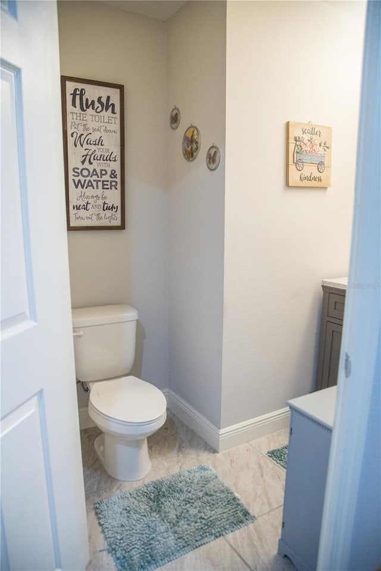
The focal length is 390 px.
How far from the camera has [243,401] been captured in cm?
221

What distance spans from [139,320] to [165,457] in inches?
33.0

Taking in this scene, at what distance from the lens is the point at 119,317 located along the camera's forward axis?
7.14ft

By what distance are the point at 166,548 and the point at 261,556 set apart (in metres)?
0.37

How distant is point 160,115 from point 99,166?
0.52 metres

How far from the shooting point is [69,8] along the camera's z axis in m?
2.05

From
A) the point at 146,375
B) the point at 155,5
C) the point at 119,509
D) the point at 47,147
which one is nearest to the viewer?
the point at 47,147

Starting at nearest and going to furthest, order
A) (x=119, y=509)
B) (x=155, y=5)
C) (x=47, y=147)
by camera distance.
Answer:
1. (x=47, y=147)
2. (x=119, y=509)
3. (x=155, y=5)

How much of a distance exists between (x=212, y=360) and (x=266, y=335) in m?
0.34

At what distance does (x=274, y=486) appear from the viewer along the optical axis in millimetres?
1902

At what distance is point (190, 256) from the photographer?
7.48ft

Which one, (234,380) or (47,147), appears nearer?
(47,147)

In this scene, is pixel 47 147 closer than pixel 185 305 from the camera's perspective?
Yes

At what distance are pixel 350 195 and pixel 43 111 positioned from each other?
191cm

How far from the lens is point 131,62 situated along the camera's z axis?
2.26m

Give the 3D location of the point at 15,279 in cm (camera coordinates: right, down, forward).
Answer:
(-47, -2, 104)

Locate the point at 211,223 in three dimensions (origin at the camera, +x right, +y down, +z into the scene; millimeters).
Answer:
(110, -321, 2051)

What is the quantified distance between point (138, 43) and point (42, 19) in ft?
4.47

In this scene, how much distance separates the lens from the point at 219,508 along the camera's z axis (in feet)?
5.73

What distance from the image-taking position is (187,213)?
2.26 meters

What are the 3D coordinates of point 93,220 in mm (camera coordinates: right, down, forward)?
(-558, -373, 2268)

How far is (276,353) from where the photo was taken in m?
2.30

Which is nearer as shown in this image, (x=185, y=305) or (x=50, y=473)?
(x=50, y=473)
